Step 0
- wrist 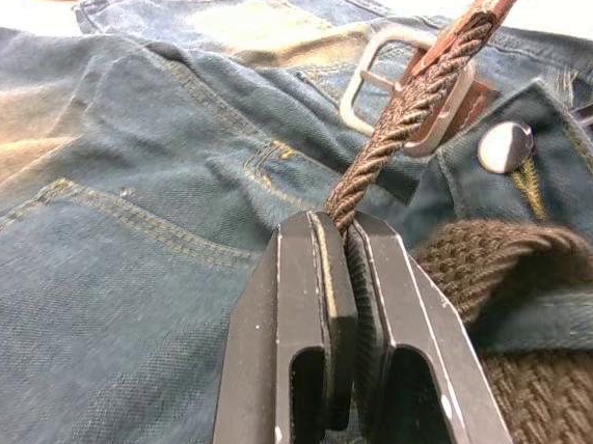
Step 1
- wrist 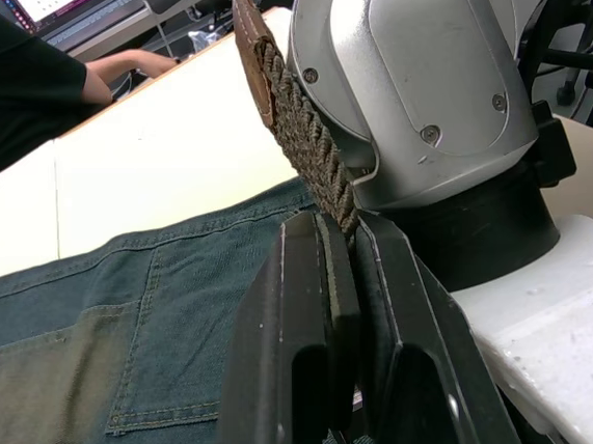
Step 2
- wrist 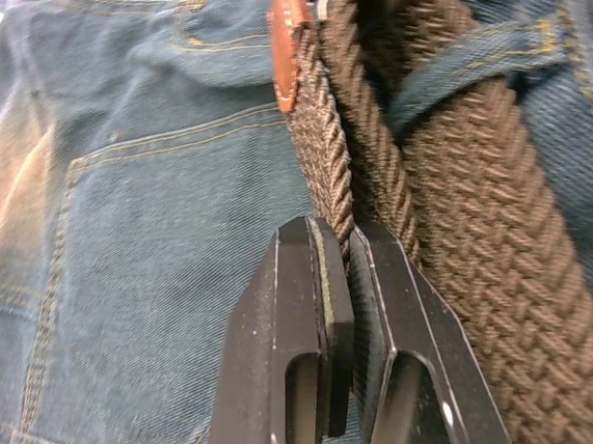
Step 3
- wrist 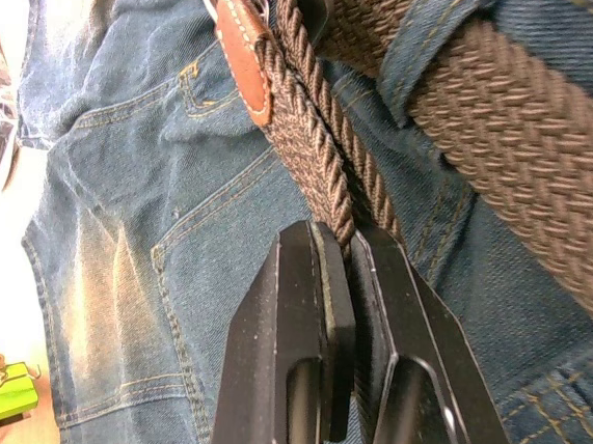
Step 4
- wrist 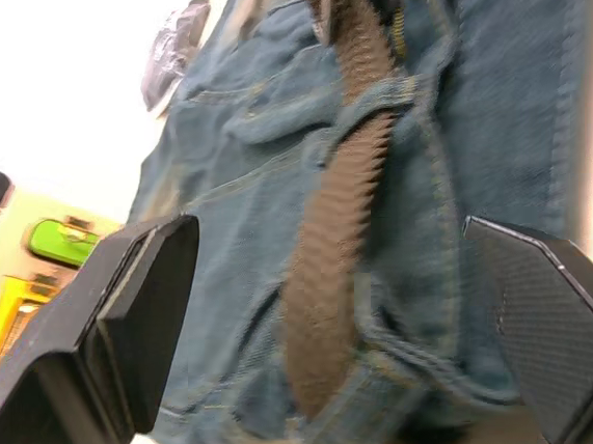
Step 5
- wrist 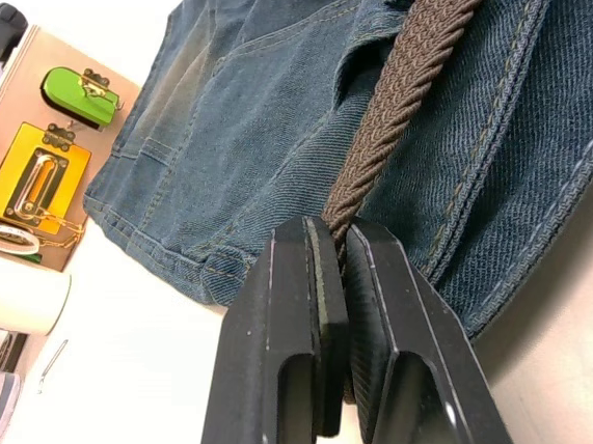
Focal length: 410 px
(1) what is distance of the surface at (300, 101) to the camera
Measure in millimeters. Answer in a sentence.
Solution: I'd estimate 169 mm.
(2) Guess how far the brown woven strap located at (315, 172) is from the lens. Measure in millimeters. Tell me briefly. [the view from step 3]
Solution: Maybe 87 mm.
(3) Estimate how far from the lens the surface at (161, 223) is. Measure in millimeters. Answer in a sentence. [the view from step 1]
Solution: The camera is 342 mm from the surface at (161, 223).
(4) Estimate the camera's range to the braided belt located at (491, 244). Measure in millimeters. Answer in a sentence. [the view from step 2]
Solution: That's 83 mm.
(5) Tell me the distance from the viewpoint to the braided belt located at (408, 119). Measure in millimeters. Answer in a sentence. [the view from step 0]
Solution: The braided belt located at (408, 119) sits about 84 mm away.
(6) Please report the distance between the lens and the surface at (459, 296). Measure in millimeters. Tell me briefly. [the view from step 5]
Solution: Approximately 84 mm.
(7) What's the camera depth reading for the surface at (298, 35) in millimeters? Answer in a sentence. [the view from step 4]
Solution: The camera is 257 mm from the surface at (298, 35).
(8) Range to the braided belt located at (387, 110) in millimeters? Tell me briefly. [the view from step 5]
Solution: Maybe 91 mm.
